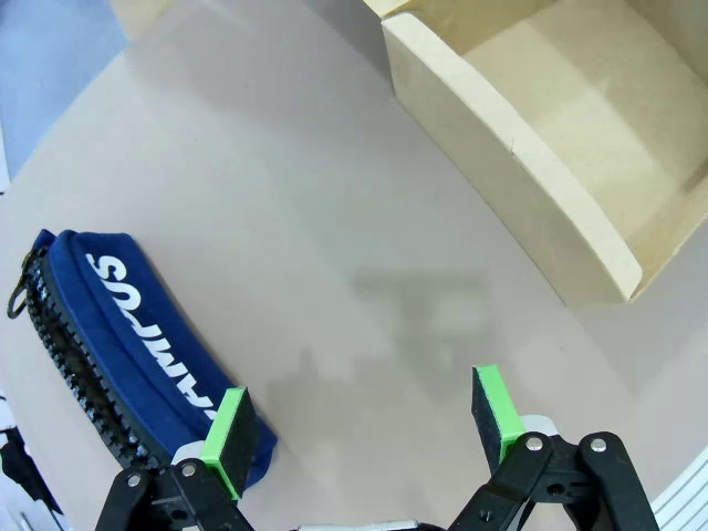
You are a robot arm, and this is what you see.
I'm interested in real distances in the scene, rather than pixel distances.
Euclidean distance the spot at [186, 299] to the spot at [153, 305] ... 0.025 m
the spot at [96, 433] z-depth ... 0.275 m
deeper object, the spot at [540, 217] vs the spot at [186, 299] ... the spot at [186, 299]
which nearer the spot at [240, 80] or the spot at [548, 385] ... the spot at [548, 385]
